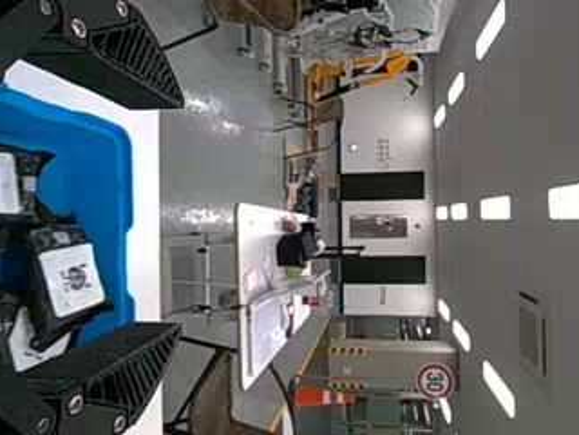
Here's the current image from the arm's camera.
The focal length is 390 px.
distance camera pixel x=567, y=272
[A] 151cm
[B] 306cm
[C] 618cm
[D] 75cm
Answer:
B
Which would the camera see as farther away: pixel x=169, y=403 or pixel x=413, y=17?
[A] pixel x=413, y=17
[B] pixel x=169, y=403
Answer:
A
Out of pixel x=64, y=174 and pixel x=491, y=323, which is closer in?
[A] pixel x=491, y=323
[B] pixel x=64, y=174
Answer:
B
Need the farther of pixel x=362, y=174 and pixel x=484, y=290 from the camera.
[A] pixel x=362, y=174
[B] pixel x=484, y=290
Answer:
A
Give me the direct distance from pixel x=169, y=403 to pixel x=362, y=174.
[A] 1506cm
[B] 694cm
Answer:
B
